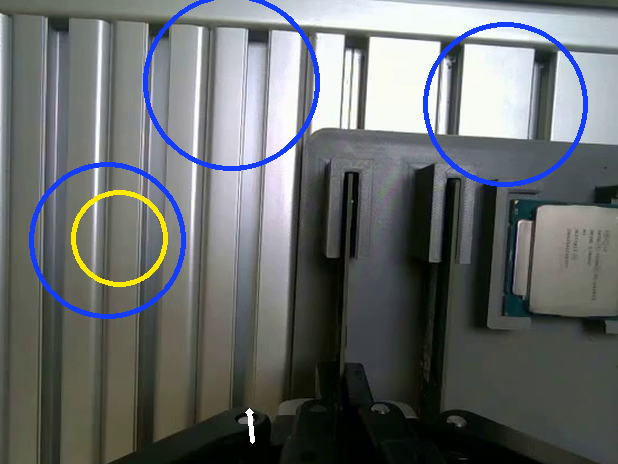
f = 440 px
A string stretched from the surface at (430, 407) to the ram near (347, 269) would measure 64 millimetres.
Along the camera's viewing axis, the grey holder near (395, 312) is 176 millimetres out.
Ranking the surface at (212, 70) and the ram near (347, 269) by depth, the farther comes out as the surface at (212, 70).
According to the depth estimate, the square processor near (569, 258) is 165 millimetres from the camera.
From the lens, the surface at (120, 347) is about 180 millimetres away.
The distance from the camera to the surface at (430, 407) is 164 millimetres.
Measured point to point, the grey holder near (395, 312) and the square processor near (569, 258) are 68 millimetres apart.
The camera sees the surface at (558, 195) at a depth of 178 millimetres.
